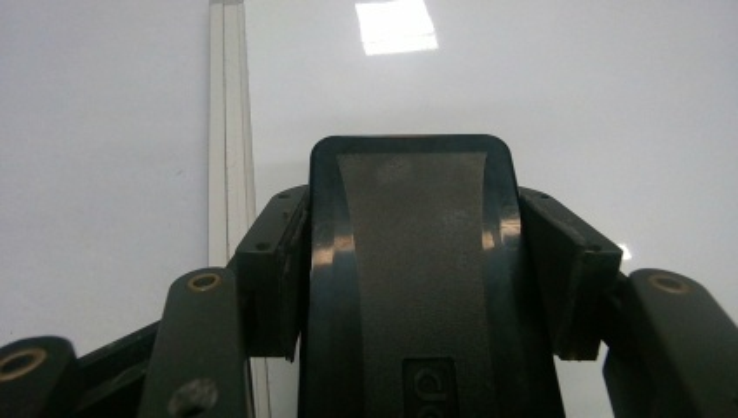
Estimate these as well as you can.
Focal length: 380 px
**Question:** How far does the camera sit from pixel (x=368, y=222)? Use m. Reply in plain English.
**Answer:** The distance between the lens and pixel (x=368, y=222) is 0.078 metres.

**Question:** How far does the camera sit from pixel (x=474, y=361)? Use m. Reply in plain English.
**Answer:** The distance between the lens and pixel (x=474, y=361) is 0.067 metres.

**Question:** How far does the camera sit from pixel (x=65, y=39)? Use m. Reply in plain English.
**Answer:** The distance between the lens and pixel (x=65, y=39) is 0.203 metres.

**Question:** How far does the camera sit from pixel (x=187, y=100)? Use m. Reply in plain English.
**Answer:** The distance between the lens and pixel (x=187, y=100) is 0.182 metres.

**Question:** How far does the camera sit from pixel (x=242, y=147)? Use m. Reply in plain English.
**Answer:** The distance between the lens and pixel (x=242, y=147) is 0.158 metres.

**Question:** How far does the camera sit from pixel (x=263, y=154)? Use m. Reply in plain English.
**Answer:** The distance between the lens and pixel (x=263, y=154) is 0.162 metres.

